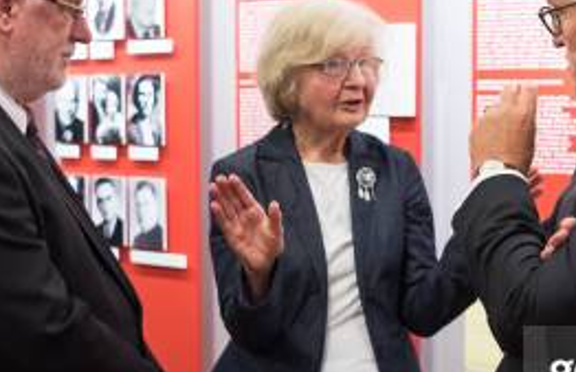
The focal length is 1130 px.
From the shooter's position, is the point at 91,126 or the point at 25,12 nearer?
the point at 25,12

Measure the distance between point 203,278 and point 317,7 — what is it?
206 cm

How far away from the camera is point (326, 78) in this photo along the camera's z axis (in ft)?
8.50

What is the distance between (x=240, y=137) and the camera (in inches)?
169

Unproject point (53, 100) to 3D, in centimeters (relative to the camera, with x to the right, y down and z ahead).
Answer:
(-102, -37, 509)

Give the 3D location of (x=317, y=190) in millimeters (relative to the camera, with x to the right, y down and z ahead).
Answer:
(69, 10, 2590)

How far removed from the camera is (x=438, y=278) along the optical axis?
99.4 inches

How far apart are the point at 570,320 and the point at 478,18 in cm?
210

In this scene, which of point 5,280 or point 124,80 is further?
point 124,80

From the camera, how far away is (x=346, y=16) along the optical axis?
263cm

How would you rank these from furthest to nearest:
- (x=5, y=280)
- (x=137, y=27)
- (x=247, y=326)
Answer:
(x=137, y=27) > (x=247, y=326) > (x=5, y=280)

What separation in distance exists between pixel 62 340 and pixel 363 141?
115cm

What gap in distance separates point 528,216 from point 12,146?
797mm

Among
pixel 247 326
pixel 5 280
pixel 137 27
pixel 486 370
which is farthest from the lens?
pixel 137 27

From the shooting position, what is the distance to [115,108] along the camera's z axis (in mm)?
4748

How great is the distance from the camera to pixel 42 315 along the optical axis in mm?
1707

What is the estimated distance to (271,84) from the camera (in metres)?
2.65

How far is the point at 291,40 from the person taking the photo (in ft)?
8.62

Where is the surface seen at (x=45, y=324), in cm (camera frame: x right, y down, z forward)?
(-36, 21, 170)

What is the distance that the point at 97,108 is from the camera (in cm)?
482

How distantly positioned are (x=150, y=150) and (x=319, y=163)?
208 cm

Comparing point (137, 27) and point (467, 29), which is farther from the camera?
point (137, 27)

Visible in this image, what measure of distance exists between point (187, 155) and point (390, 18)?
1155mm
